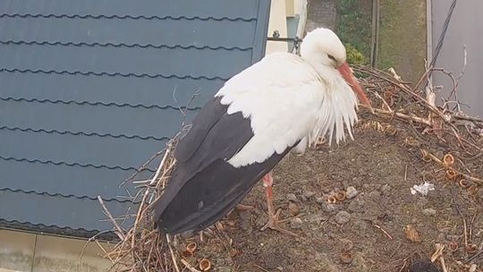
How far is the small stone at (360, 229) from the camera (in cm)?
198.7
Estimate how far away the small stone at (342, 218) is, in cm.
201.0
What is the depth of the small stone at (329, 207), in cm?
204.3
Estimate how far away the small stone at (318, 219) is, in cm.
203.1
